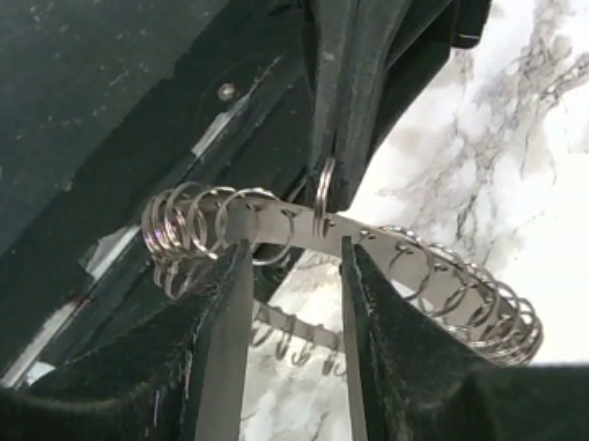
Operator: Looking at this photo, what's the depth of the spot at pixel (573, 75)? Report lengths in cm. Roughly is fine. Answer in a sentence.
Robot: In this image, the depth of the spot at pixel (573, 75) is roughly 40 centimetres.
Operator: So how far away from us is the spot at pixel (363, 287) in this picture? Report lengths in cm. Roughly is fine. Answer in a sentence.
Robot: The estimated depth of the spot at pixel (363, 287) from the camera is 12 centimetres.
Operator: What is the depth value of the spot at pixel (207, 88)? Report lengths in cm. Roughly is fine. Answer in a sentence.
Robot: Along the camera's viewing axis, the spot at pixel (207, 88) is 43 centimetres out.
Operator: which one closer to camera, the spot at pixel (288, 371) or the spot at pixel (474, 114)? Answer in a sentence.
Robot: Comparing the spot at pixel (288, 371) with the spot at pixel (474, 114), the nearer to the camera is the spot at pixel (288, 371).
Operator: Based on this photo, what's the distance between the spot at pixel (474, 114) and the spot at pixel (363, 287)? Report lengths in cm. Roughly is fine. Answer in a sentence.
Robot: In the real scene, the spot at pixel (474, 114) and the spot at pixel (363, 287) are separated by 31 centimetres, point to point.
